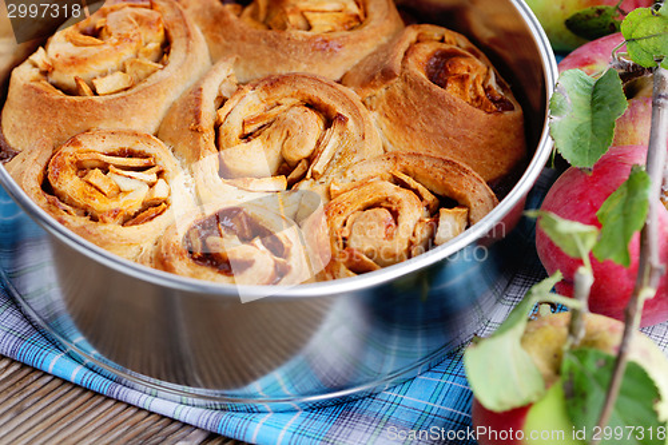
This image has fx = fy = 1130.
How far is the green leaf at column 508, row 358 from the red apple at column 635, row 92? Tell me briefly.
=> Close to 0.180 m.
